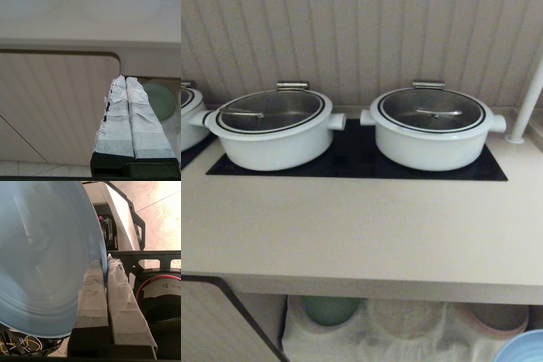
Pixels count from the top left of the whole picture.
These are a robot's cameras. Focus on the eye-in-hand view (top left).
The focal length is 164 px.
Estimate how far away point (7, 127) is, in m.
0.618
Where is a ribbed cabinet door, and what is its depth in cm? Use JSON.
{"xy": [38, 105], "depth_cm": 48.3}
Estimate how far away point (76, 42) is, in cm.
31.7
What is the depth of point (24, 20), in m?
0.359
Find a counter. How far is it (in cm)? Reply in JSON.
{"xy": [111, 22], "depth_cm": 34.7}
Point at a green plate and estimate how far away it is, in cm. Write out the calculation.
Pixel: (162, 101)
Edges: (153, 83), (170, 117)
Apparent size = √((170 − 153)² + (117 − 83)²) = 38 px
Real size ≈ 17.3 cm
Depth = focal length × real size / apparent size = 164 × 17.3 / 38 = 74.7 cm
